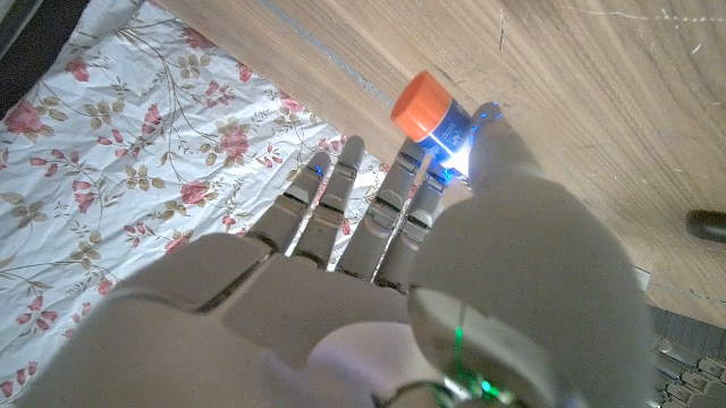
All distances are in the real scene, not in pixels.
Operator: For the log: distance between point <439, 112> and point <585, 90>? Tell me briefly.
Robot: Best guess: 194 millimeters.
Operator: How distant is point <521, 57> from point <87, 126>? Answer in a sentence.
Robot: That's roughly 692 millimeters.
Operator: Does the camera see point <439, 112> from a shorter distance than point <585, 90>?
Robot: yes
